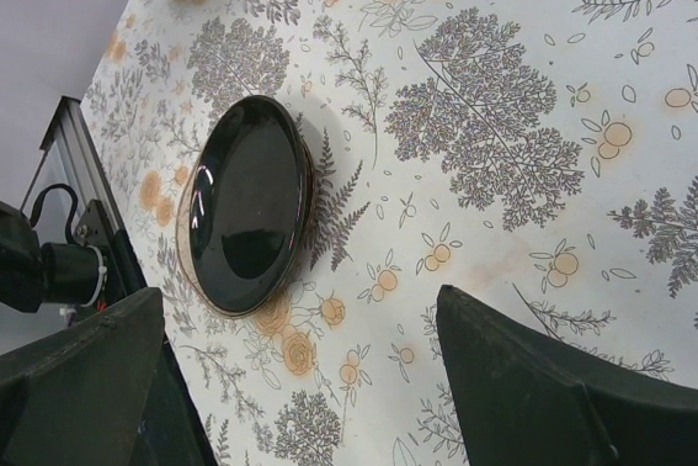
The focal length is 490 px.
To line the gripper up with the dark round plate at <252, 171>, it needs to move 4 centimetres left.
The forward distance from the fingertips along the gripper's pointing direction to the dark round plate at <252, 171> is 18 centimetres.
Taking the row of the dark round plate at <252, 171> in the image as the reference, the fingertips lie below it.
